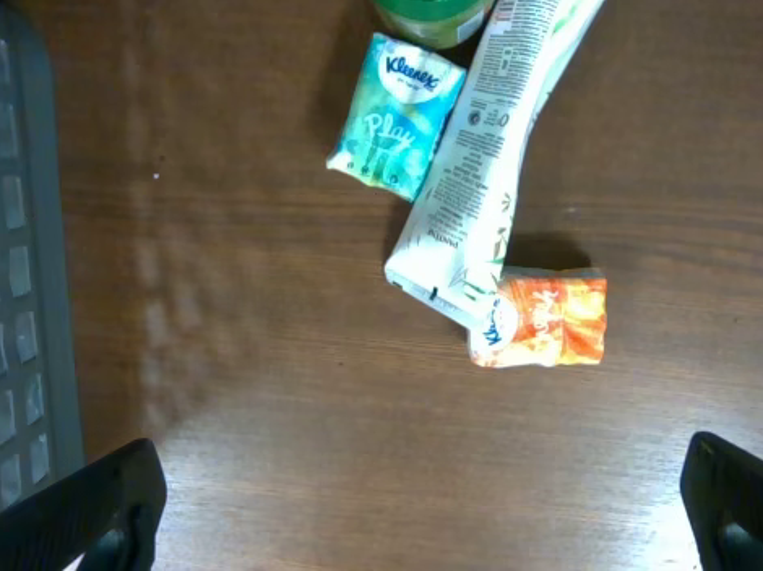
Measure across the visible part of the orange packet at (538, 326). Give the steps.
Real size: about 5.4 cm
Edge pixels: (538, 270), (538, 364)
Size in the image = 364 - 270 = 94 px
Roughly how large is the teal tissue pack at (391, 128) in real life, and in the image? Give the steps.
Real size: about 7.4 cm
Edge pixels: (370, 186), (421, 49)
Size in the image = sqrt((421 - 370)^2 + (186 - 49)^2) = 146 px
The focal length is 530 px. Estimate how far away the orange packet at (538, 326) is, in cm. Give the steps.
Distance from the camera = focal length * real size / size in the image = 530 * 5.4 / 94 = 30.4 cm
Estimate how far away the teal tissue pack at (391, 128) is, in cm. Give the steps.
Distance from the camera = focal length * real size / size in the image = 530 * 7.4 / 146 = 26.9 cm
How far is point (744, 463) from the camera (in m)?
0.08
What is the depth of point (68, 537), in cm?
7.4
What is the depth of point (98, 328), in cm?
33.8
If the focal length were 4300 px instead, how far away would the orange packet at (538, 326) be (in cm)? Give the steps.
Distance from the camera = focal length * real size / size in the image = 4300 * 5.4 / 94 = 247.0 cm
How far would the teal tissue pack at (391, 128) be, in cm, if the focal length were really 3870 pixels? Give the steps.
Distance from the camera = focal length * real size / size in the image = 3870 * 7.4 / 146 = 196.2 cm
